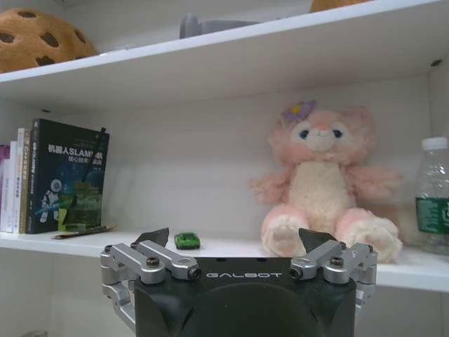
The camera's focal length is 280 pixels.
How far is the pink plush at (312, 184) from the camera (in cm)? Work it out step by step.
Actual size ≈ 23.6 cm
Edges: (251, 185), (398, 184)
Apparent size = √((398 − 251)² + (185 − 184)²) = 147 px
Distance from the camera = focal length × actual size / apparent size = 280 × 23.6 / 147 = 45.0 cm
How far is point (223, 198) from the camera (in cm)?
65.0
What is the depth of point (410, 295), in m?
0.519
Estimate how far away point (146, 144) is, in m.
0.728
